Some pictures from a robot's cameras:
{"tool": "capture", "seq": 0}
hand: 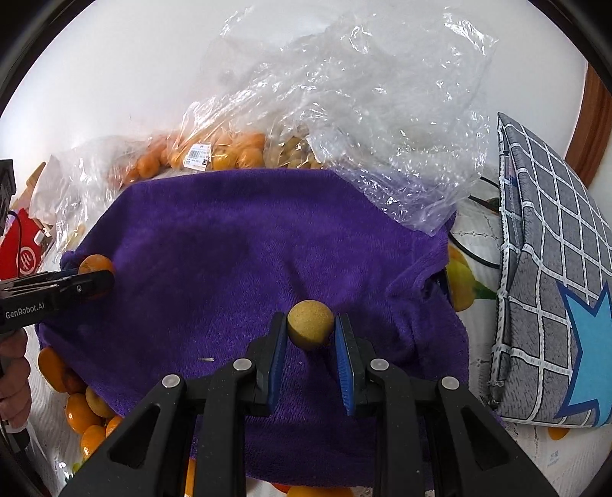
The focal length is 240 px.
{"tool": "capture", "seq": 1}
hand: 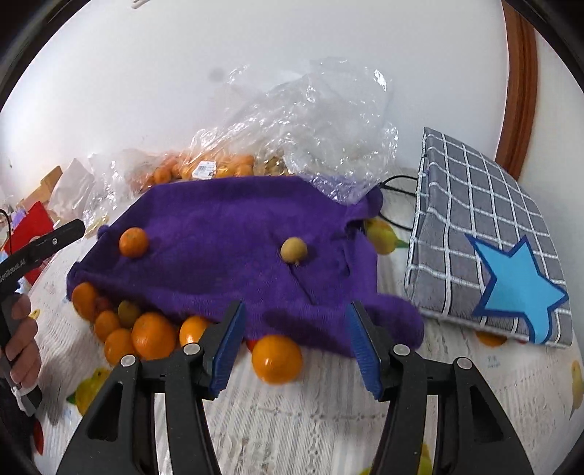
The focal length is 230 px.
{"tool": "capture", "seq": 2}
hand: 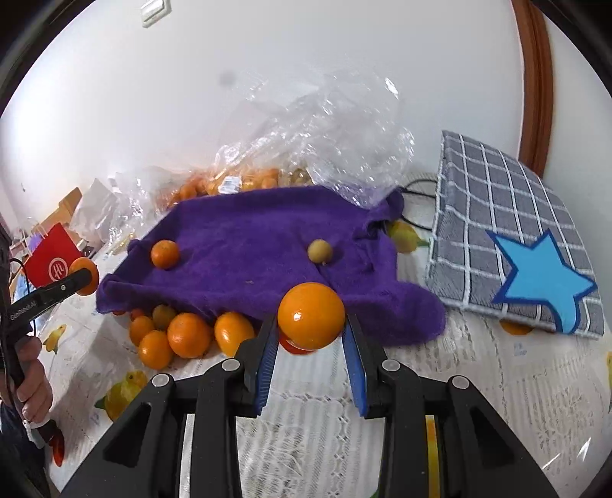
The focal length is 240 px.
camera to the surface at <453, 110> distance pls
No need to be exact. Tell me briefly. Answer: Maybe 34cm.
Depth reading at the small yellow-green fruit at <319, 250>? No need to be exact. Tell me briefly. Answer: Roughly 23cm.
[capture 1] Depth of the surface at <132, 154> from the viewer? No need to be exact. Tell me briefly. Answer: About 35cm.
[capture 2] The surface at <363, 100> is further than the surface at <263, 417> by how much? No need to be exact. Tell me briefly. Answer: Looks like 9cm.
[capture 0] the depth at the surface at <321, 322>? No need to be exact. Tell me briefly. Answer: Roughly 11cm.
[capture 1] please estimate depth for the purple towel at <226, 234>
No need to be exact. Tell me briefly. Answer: The depth is 26cm.
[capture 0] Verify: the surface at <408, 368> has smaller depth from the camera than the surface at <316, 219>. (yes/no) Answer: yes
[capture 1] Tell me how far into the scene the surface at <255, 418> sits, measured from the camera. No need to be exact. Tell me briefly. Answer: Approximately 11cm.
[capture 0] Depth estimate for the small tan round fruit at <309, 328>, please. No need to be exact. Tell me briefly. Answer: 11cm.
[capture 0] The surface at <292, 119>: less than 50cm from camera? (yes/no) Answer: yes
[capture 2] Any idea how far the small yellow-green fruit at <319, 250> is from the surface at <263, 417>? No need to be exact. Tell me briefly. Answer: roughly 16cm
